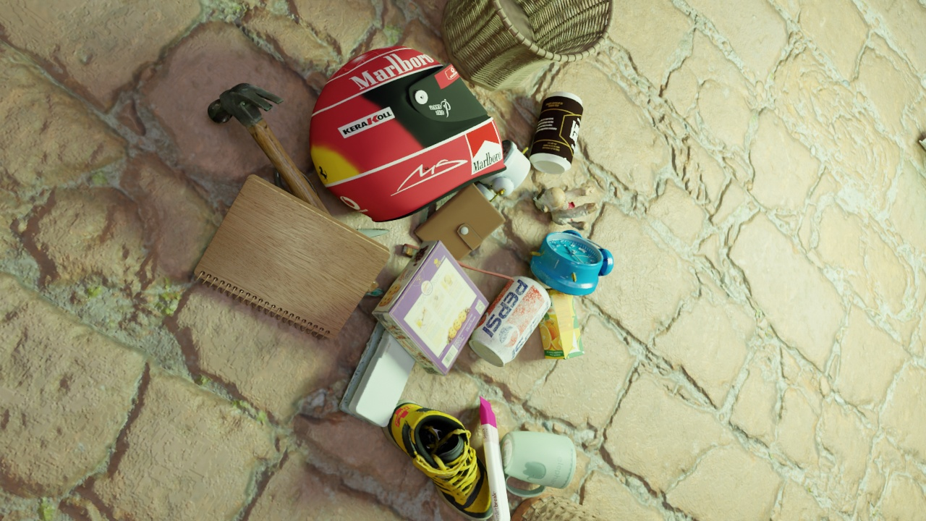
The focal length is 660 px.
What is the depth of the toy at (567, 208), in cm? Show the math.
Edges: (535, 205), (598, 206)
Physical size parallel to the image plane ≈ 10.9 cm
Size in pixels = sqrt((598 - 535)^2 + (206 - 205)^2) = 63 px
Depth = focal length * physical size / size in pixels = 660 * 10.9 / 63 = 114.2 cm
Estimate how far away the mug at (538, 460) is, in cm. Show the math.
Edges: (502, 463), (576, 463)
Physical size parallel to the image plane ≈ 11.7 cm
Size in pixels = 576 - 502 = 74 px
Depth = focal length * physical size / size in pixels = 660 * 11.7 / 74 = 104.4 cm
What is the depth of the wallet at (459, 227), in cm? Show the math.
Edges: (424, 242), (481, 192)
Physical size parallel to the image plane ≈ 12.0 cm
Size in pixels = sqrt((481 - 424)^2 + (242 - 192)^2) = 76 px
Depth = focal length * physical size / size in pixels = 660 * 12.0 / 76 = 104.2 cm
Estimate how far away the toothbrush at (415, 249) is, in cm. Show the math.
Edges: (399, 251), (511, 277)
Physical size parallel to the image plane ≈ 17.9 cm
Size in pixels = sqrt((511 - 399)^2 + (277 - 251)^2) = 115 px
Depth = focal length * physical size / size in pixels = 660 * 17.9 / 115 = 102.7 cm
